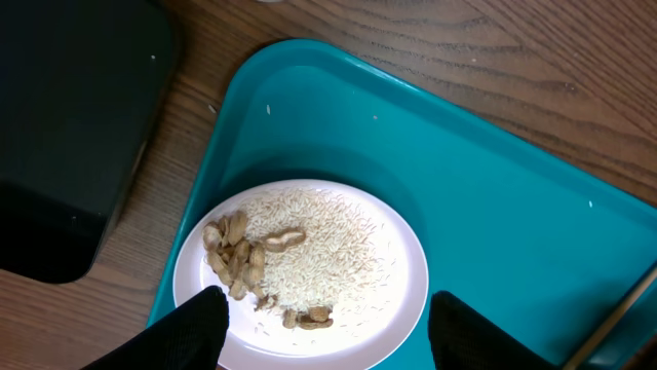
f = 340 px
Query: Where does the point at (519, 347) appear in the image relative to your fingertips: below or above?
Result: below
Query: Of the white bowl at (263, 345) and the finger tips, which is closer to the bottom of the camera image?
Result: the white bowl at (263, 345)
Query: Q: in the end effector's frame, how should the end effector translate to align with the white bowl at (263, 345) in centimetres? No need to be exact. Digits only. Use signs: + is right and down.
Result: -6, 17
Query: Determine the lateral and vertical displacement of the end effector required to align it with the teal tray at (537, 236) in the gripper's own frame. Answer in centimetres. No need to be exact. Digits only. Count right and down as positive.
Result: 17, 8
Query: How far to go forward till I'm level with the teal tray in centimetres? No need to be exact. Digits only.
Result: 15
